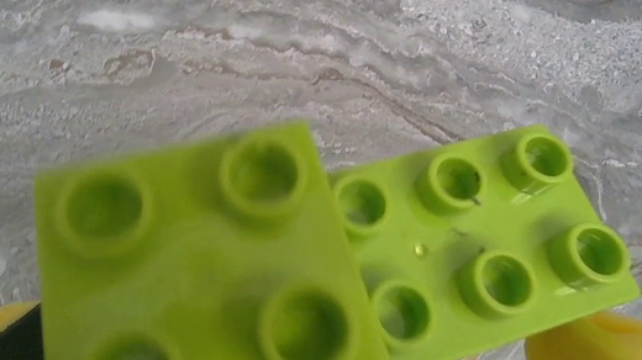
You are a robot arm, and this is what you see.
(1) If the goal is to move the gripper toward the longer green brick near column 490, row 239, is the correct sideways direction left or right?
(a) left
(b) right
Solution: (b) right
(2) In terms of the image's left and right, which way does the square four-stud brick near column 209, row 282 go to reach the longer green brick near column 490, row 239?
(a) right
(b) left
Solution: (a) right
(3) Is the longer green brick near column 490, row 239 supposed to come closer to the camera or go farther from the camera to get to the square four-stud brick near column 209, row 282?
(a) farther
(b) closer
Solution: (b) closer
